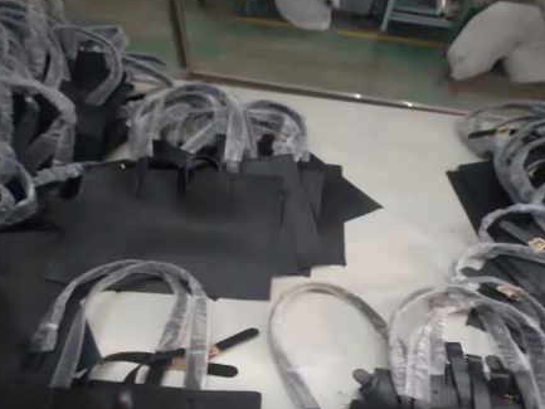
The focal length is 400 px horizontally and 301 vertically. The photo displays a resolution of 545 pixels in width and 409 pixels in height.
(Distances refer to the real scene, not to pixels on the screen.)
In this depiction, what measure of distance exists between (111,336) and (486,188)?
2.567 feet

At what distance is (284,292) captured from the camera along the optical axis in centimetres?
56.3

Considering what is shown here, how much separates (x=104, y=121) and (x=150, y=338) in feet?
1.981

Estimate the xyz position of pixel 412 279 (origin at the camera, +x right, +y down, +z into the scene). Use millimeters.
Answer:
(227, 160, 613)

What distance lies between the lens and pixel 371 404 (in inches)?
17.20

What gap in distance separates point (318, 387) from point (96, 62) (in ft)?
3.089

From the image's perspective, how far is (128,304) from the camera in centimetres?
57.5

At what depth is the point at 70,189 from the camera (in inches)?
27.37

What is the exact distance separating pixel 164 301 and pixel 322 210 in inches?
13.28

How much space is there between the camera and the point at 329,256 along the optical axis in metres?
0.646

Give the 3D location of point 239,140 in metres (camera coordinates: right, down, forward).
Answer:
(-0.056, -0.141, 0.721)

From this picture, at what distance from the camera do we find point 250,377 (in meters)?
0.475

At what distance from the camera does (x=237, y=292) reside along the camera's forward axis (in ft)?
1.921

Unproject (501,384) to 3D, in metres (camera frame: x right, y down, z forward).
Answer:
(0.297, 0.308, 0.452)

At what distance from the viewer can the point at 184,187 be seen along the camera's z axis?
0.692m

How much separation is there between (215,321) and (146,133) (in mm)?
460

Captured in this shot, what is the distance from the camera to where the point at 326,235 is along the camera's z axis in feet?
2.204
